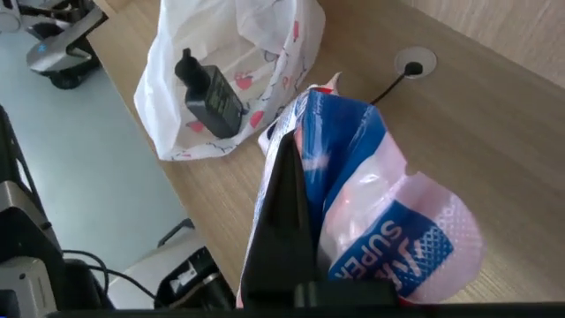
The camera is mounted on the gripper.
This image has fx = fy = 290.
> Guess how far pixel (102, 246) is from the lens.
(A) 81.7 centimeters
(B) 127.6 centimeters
(B)
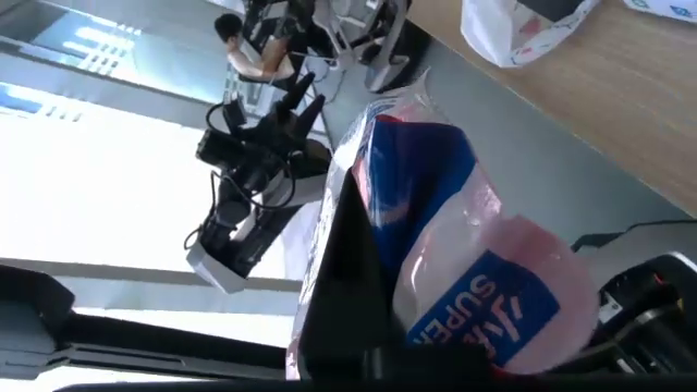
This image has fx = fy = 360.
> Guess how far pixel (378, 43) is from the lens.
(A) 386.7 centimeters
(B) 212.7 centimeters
(B)
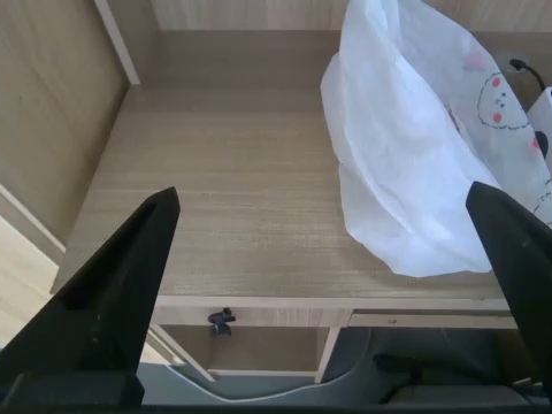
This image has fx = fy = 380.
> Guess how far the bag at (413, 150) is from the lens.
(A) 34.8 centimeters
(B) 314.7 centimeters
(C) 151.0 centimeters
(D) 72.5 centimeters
(A)
